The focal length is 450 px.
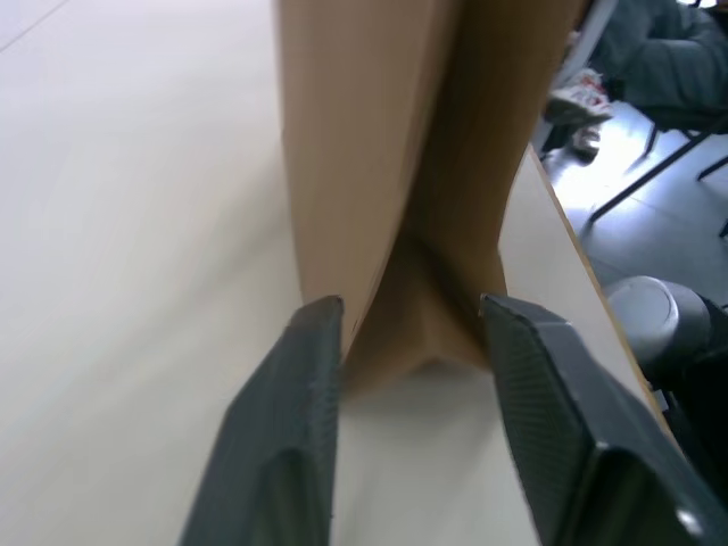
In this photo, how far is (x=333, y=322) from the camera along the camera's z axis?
0.268 ft

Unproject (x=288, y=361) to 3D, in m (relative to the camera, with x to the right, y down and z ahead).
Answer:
(-0.011, 0.014, 0.072)

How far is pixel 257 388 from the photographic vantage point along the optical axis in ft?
0.222

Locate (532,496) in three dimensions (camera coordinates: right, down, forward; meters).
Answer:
(0.029, 0.037, 0.074)

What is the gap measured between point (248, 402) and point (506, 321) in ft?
0.160

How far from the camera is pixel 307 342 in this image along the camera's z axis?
75 millimetres

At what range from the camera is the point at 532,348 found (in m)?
0.071

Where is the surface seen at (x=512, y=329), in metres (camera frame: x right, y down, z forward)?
(0.028, 0.010, 0.081)

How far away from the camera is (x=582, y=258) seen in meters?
0.272

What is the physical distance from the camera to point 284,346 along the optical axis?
7.5 centimetres

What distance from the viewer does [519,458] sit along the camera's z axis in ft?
0.260

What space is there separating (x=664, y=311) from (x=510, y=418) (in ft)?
1.266

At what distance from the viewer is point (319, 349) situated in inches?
2.87

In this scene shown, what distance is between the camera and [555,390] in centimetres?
6.4
